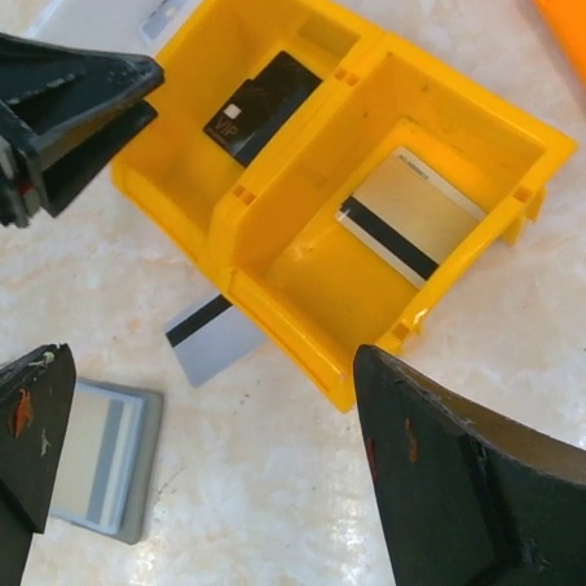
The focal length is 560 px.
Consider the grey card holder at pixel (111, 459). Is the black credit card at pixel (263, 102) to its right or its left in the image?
right
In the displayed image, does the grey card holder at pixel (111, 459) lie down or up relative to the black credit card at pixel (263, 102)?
down
